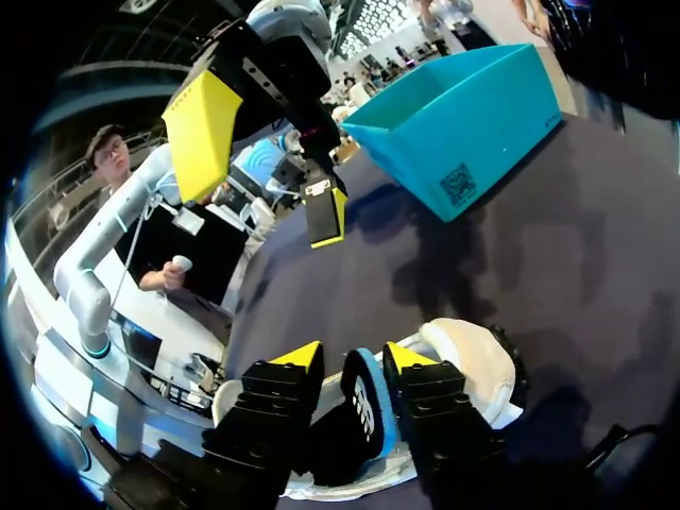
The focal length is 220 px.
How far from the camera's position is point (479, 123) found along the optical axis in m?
0.191

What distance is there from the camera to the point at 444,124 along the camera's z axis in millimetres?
189

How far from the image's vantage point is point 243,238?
890 millimetres

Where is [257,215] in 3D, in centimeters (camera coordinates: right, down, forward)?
(-167.8, -79.5, 354.5)

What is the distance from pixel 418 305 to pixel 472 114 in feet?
0.748

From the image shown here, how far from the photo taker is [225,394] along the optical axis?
0.098 m

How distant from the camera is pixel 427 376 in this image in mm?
75

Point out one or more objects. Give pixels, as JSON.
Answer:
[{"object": "insole", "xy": [363, 402]}]

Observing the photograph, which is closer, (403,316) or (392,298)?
(403,316)

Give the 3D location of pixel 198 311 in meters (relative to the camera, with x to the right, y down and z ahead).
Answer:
(-2.014, 0.648, 2.308)

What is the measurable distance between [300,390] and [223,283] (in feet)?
2.891

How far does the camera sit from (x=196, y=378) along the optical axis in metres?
1.608

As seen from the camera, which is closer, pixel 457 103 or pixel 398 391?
pixel 398 391

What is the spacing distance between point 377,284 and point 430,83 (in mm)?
537

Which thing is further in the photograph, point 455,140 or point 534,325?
point 455,140

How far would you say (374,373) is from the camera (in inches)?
3.43

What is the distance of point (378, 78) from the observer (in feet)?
16.229

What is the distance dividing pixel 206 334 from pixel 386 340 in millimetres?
3157
